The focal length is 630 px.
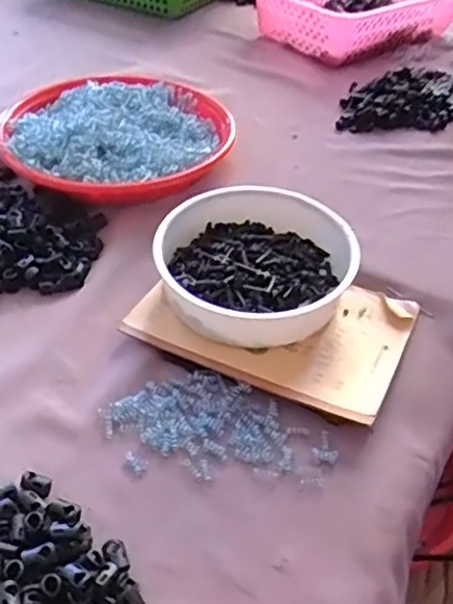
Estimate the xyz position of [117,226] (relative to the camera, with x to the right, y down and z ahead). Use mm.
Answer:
(-106, -74, 611)

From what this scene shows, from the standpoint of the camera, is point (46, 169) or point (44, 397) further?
point (46, 169)

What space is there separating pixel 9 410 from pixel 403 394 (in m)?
0.296

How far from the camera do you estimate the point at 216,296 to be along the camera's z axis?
20.18 inches

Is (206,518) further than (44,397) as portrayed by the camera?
No

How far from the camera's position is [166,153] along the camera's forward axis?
0.636 m

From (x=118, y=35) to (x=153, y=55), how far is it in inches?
3.09

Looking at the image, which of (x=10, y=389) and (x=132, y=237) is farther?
(x=132, y=237)

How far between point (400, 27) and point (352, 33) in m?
0.109

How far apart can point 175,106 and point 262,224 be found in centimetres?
22.9

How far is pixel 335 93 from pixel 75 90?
0.335 meters

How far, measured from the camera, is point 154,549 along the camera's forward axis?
383 mm

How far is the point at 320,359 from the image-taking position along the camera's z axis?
0.501 m

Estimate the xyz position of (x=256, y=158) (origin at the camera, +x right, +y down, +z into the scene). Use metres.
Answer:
(0.031, -0.158, 0.711)

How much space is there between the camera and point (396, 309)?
54.6 cm

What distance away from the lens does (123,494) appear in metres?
0.409

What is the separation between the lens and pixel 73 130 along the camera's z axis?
648mm

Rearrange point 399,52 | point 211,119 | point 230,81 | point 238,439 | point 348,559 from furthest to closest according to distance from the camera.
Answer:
1. point 399,52
2. point 230,81
3. point 211,119
4. point 238,439
5. point 348,559

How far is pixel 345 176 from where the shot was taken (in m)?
0.700

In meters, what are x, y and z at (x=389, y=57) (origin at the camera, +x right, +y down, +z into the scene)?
(0.228, -0.346, 0.934)

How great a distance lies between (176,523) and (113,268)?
0.254 metres

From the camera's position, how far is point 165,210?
2.052ft

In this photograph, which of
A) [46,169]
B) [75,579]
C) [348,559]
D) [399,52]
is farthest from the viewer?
[399,52]
